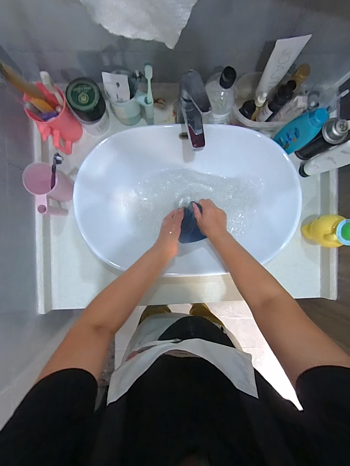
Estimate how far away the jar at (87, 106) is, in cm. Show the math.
Opposite edges: (74, 79), (102, 134)
Actual span ≈ 15.6 cm
Apparent span = √((102 - 74)² + (134 - 79)²) = 62 px
Focal length ≈ 190 px
Depth = focal length · actual span / apparent span = 190 · 15.6 / 62 = 47.8 cm
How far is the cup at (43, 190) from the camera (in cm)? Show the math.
Opposite edges: (46, 163), (46, 214)
Actual span ≈ 13.0 cm
Apparent span = 214 - 163 = 51 px
Depth = focal length · actual span / apparent span = 190 · 13.0 / 51 = 48.4 cm
